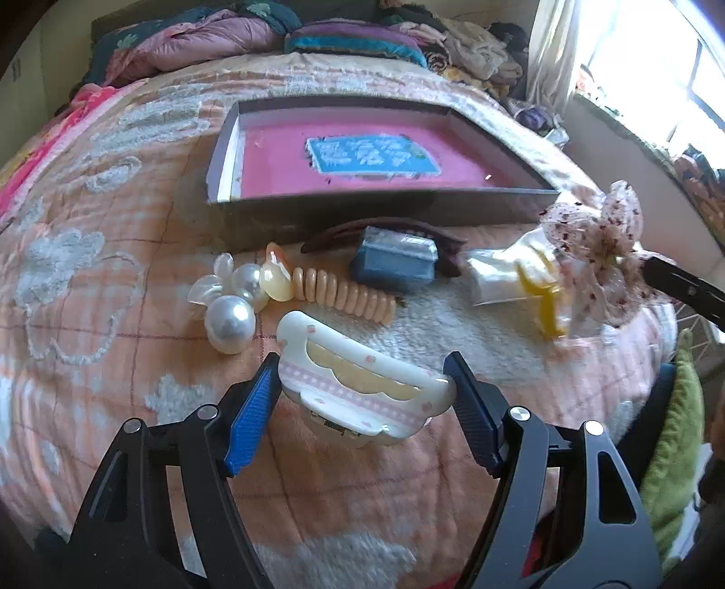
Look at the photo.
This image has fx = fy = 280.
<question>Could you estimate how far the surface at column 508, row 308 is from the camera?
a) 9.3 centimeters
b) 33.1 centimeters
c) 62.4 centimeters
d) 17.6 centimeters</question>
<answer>d</answer>
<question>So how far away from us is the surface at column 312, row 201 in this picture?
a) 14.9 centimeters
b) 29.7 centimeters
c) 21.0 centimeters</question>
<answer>a</answer>
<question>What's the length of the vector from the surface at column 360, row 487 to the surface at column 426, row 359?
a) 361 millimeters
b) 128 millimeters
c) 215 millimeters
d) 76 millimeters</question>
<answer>d</answer>
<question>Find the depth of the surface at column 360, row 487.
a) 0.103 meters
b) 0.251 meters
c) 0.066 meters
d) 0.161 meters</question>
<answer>a</answer>
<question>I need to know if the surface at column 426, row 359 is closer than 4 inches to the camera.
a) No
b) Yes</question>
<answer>a</answer>
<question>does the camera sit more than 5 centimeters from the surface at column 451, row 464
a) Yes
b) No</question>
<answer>a</answer>
